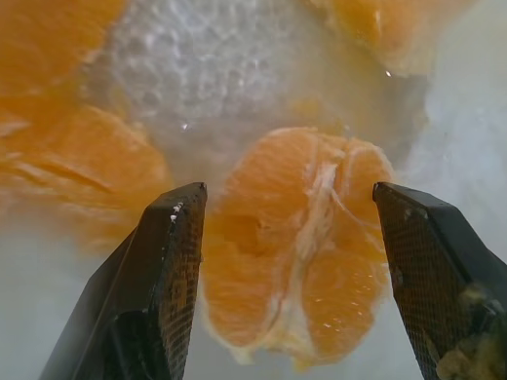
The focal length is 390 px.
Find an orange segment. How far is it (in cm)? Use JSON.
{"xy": [299, 242], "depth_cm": 10.6}
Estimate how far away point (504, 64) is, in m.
0.127
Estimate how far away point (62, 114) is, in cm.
8.7
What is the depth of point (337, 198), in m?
0.110
